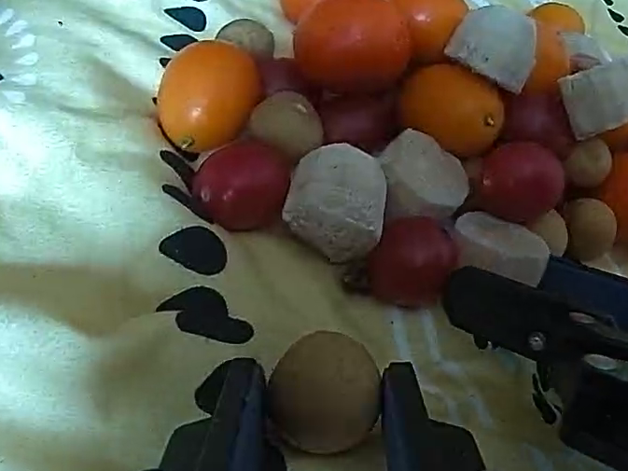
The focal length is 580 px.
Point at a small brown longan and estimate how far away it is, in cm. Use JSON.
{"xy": [327, 392], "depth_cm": 10.9}
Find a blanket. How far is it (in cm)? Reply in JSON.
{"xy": [5, 322], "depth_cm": 11.6}
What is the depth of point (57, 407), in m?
0.113
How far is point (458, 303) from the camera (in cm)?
16.0
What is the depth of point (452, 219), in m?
0.181
